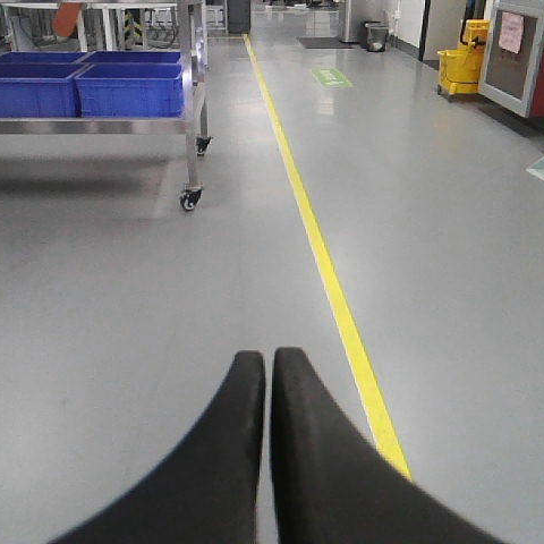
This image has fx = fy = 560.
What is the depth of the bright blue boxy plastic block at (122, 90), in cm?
219.7
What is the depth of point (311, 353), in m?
1.563
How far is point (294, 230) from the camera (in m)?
2.227
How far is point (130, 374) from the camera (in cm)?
147.9
